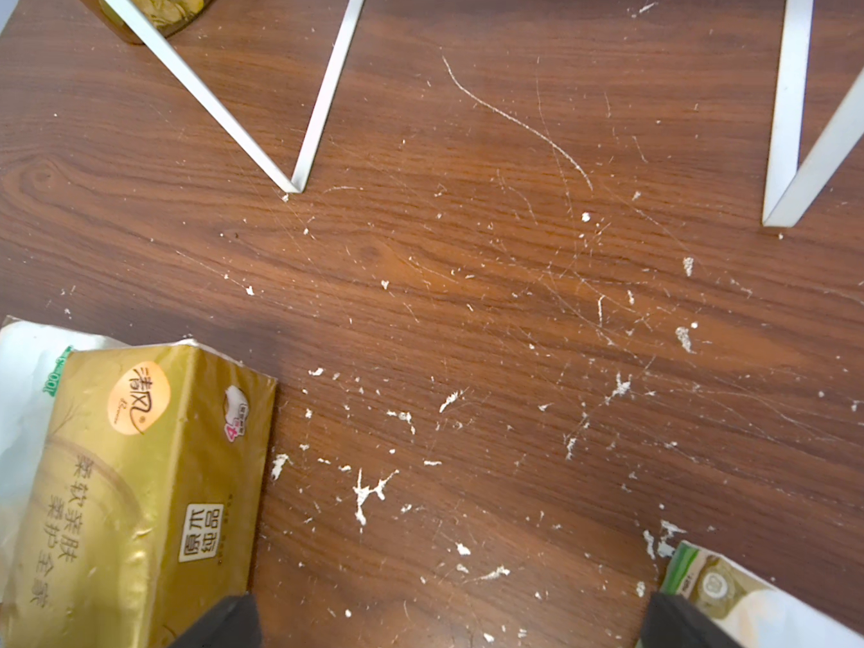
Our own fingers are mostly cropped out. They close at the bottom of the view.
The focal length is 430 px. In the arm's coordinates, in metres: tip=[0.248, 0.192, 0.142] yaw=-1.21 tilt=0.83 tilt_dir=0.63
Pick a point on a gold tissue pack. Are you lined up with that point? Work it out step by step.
Gold tissue pack: pixel (137, 530)
Where the gripper would land if lowered vertically: (505, 575)
Error right in the picture ≈ -0.148 m
Error up in the picture ≈ 0.018 m
Picture right, in the arm's axes = (cos(yaw), sin(yaw)) = (cos(-1.21), sin(-1.21)) = (0.353, -0.936)
Picture up, in the arm's axes = (-sin(yaw), cos(yaw)) = (0.936, 0.353)
Move = error right × picture right + error up × picture up = -0.148 × (0.353, -0.936) + 0.018 × (0.936, 0.353) = (-0.035, 0.145) m
Goal = tip + move = (0.248, 0.192) + (-0.035, 0.145) = (0.213, 0.337) m
Distance to move = √((-0.035)² + 0.145²) = 0.149 m
Lined up (within 0.02 m)? 0.149 ≥ 0.02, so no
